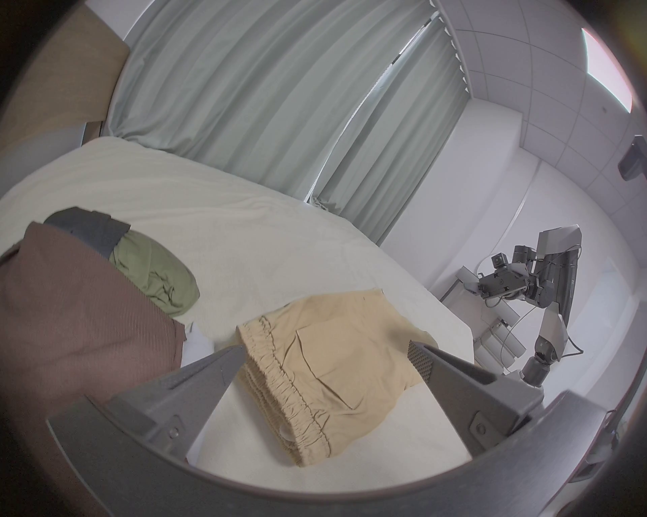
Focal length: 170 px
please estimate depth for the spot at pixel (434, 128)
1.49 m.
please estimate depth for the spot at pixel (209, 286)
0.24 m.
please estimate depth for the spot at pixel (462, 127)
1.59 m.
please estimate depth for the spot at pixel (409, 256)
2.16 m.
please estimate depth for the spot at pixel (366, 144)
1.27 m.
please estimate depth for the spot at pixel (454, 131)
1.66 m.
